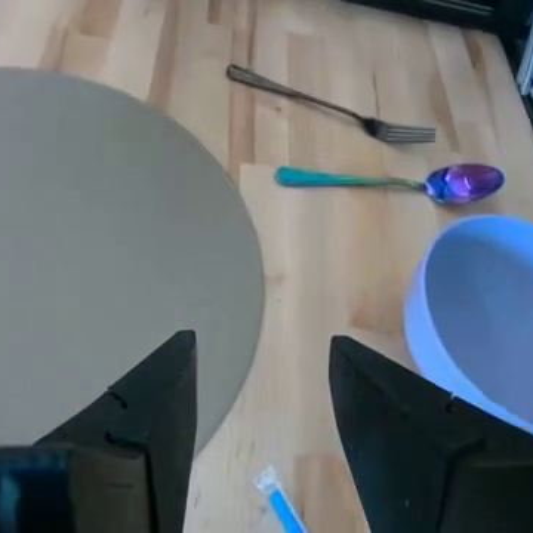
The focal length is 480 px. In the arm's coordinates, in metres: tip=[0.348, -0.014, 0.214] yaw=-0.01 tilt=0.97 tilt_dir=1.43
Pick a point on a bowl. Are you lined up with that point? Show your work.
Bowl: pixel (523, 338)
Where the gripper would land if lowered straight down: (180, 503)
Gap right in the picture ≈ 0.250 m
Gap up in the picture ≈ 0.115 m
Picture right, in the arm's axes = (cos(yaw), sin(yaw)) = (cos(-0.01), sin(-0.01)) = (1.000, -0.010)
Picture up, in the arm's axes = (-sin(yaw), cos(yaw)) = (0.010, 1.000)
Move = gap right · picture right + gap up · picture up = 0.250 · (1.000, -0.010) + 0.115 · (0.010, 1.000) = (0.251, 0.113) m
Target = tip + move = (0.348, -0.014) + (0.251, 0.113) = (0.599, 0.099) m
Length of the move = √(0.251² + 0.113²) = 0.275 m
Lined up (within 0.02 m)? 0.275 ≥ 0.02, so no
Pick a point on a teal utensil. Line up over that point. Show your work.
Teal utensil: pixel (461, 184)
Where the gripper would land if lowered straight down: (180, 503)
Gap right in the picture ≈ 0.228 m
Gap up in the picture ≈ 0.252 m
Picture right, in the arm's axes = (cos(yaw), sin(yaw)) = (cos(-0.01), sin(-0.01)) = (1.000, -0.010)
Picture up, in the arm's axes = (-sin(yaw), cos(yaw)) = (0.010, 1.000)
Move = gap right · picture right + gap up · picture up = 0.228 · (1.000, -0.010) + 0.252 · (0.010, 1.000) = (0.231, 0.250) m
Target = tip + move = (0.348, -0.014) + (0.231, 0.250) = (0.579, 0.236) m
Length of the move = √(0.231² + 0.250²) = 0.340 m
Lined up before the move (within 0.02 m)? 0.340 ≥ 0.02, so no
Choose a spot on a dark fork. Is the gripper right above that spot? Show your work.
Dark fork: pixel (394, 133)
Where the gripper would land if lowered straight down: (180, 503)
Gap right in the picture ≈ 0.186 m
Gap up in the picture ≈ 0.323 m
Picture right, in the arm's axes = (cos(yaw), sin(yaw)) = (cos(-0.01), sin(-0.01)) = (1.000, -0.010)
Picture up, in the arm's axes = (-sin(yaw), cos(yaw)) = (0.010, 1.000)
Move = gap right · picture right + gap up · picture up = 0.186 · (1.000, -0.010) + 0.323 · (0.010, 1.000) = (0.189, 0.321) m
Target = tip + move = (0.348, -0.014) + (0.189, 0.321) = (0.537, 0.307) m
Length of the move = √(0.189² + 0.321²) = 0.373 m
Lined up (within 0.02 m)? 0.373 ≥ 0.02, so no
